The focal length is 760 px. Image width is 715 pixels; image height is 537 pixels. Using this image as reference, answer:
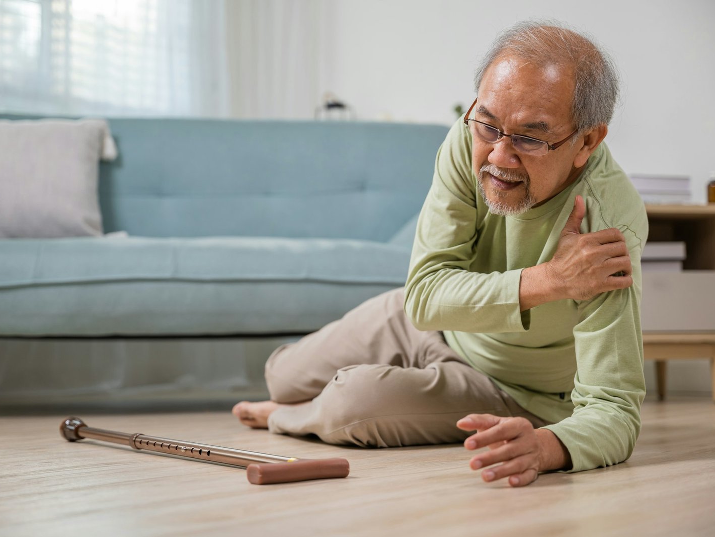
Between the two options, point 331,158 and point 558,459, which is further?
point 331,158

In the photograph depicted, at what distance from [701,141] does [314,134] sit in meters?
1.60

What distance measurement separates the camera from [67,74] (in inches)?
125

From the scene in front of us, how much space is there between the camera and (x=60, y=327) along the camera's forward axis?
6.39 feet

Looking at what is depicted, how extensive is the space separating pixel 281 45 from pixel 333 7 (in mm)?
360

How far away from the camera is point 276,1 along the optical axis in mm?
3756

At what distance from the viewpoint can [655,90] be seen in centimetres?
313

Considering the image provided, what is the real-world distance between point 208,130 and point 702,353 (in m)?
1.91

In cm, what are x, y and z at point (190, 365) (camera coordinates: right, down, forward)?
(-68, 40, 310)

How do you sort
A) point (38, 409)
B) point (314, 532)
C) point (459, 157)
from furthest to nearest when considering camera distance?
point (38, 409) > point (459, 157) > point (314, 532)

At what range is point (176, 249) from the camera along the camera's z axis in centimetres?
201

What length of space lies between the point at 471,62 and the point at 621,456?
2676 mm

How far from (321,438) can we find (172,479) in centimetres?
43

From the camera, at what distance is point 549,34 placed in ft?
3.74

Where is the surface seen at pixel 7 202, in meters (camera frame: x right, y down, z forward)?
(-1.09, -0.20, 2.34)

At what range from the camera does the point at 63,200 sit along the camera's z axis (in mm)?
2393

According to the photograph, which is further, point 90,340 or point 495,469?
point 90,340

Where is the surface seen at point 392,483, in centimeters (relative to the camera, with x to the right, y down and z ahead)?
(5, 29, 104)

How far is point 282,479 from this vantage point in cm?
101

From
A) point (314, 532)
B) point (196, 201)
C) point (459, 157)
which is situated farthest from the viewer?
point (196, 201)

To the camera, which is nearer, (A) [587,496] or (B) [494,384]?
(A) [587,496]

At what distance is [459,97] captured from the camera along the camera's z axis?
11.7ft

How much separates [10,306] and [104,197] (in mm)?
764
